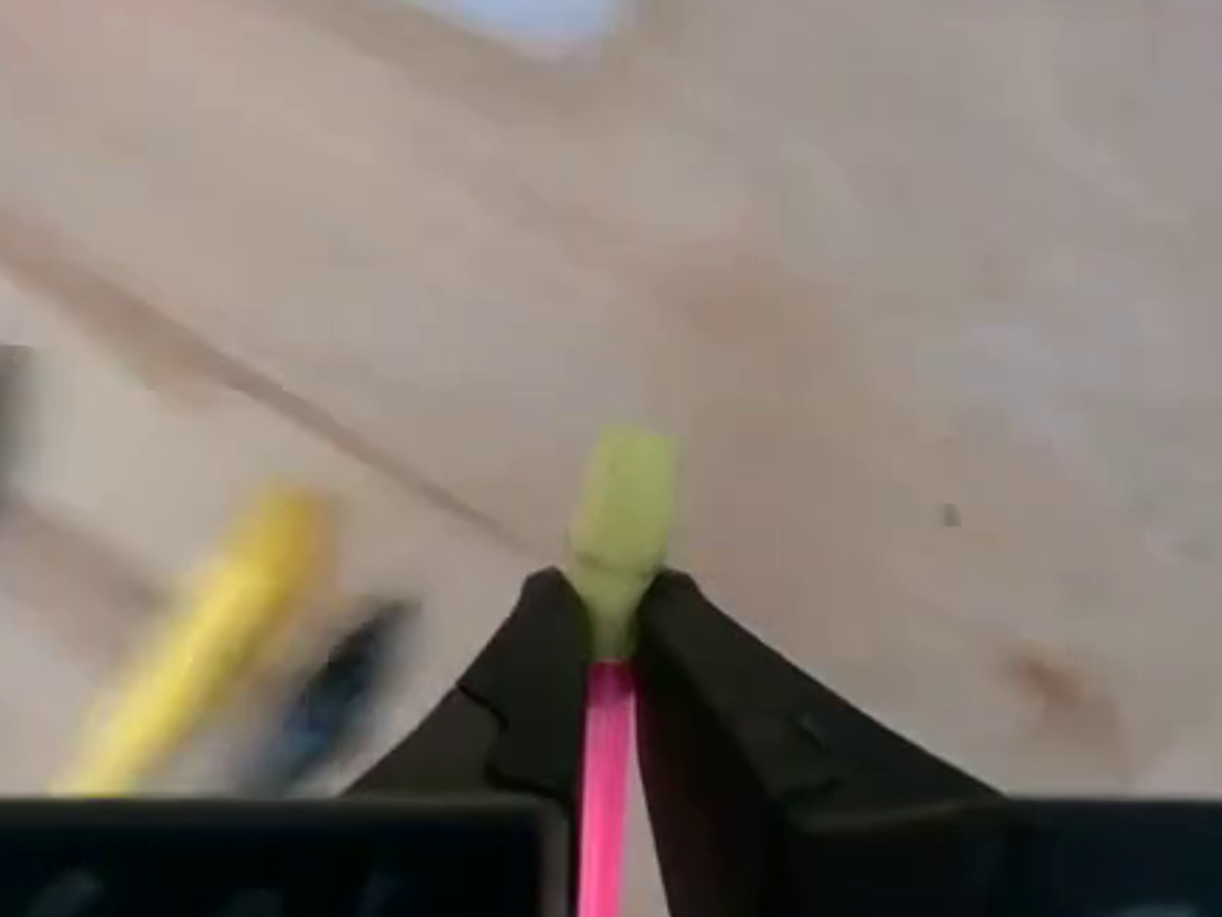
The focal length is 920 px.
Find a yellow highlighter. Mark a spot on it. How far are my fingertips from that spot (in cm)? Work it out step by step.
Where the fingertips would meet: at (603, 607), depth ~ 10.9 cm
Yellow highlighter: at (247, 587), depth ~ 16.8 cm
Forward = object depth - fingertip depth = 16.8 - 10.9 = 5.9 cm
Right of the fingertips ~ -6.0 cm
Down from the fingertips ~ 0.6 cm
Straight-line distance = sqrt(forward**2 + right**2 + down**2) = sqrt(5.9**2 + (-6.0)**2 + 0.6**2) = 8.4 cm
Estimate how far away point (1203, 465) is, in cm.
13.6
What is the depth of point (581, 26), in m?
0.147
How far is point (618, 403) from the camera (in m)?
0.155
